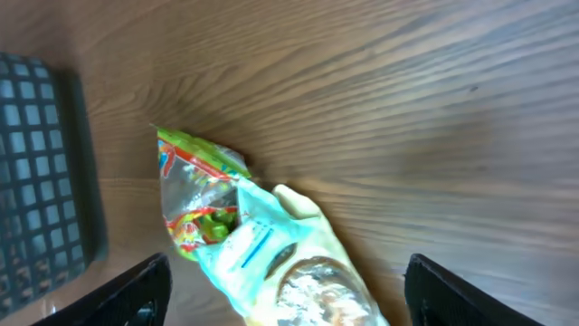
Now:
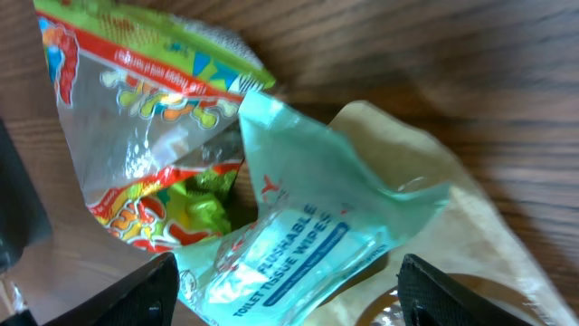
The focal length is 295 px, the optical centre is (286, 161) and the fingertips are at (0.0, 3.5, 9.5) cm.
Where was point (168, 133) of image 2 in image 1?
[208, 192]
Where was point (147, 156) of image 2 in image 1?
[199, 200]
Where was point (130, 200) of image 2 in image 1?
[184, 222]
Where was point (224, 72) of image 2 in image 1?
[232, 171]
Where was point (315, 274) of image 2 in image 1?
[258, 252]
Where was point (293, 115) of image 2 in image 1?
[255, 188]
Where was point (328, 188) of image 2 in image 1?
[268, 216]
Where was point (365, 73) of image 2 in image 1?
[287, 172]
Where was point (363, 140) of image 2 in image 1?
[283, 199]
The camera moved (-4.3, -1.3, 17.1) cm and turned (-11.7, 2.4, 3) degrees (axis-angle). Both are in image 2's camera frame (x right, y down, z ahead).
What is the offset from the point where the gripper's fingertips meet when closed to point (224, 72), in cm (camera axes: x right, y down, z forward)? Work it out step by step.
Match in image 1: (232, 171)
Lens distortion: small
With the camera's turn undone = (232, 171) rotated by (11.7, -2.4, -3) degrees = (217, 113)
Parallax in y = 113 − 72 = 41 px
Pixels from centre = 113 − 161 = -48 px
Depth = (focal length × move down − pixels from centre × move ahead) / parallax = (295 × (-1.3) − (-48) × 17.1) / 41 = (-383.5 − (-820.8)) / 41 = 437.3 / 41 = 10.7 cm
Right of the camera = (x − centre x) × depth / focal length = (224 − 286) × 10.7 / 295 = -2.2 cm
Down from the camera = (y − centre y) × depth / focal length = (72 − 161) × 10.7 / 295 = -3.2 cm
From the fingertips = (right, down, depth) − fingertips = (-2.2, -3.2, 10.7) − (0.0, 3.5, 9.5) = (-2.2, -6.7, 1.2) cm
Would closing now pinch that exact spot? no
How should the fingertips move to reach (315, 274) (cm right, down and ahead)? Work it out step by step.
Match in image 1: (258, 252)
Lens distortion: small
With the camera's turn undone = (258, 252) rotated by (11.7, -2.4, -3) degrees = (250, 191)
Parallax in y = 191 − 274 = -83 px
Pixels from centre = 191 − 161 = 30 px
Depth = (focal length × move down − pixels from centre × move ahead) / parallax = (295 × (-1.3) − 30 × 17.1) / (-83) = (-383.5 − 513) / (-83) = -896.5 / (-83) = 10.8 cm
Right of the camera = (x − centre x) × depth / focal length = (315 − 286) × 10.8 / 295 = 1.1 cm
Down from the camera = (y − centre y) × depth / focal length = (274 − 161) × 10.8 / 295 = 4.1 cm
From the fingertips = (right, down, depth) − fingertips = (1.1, 4.1, 10.8) − (0.0, 3.5, 9.5) = (1.1, 0.6, 1.3) cm
Would closing now pinch that exact spot? maybe
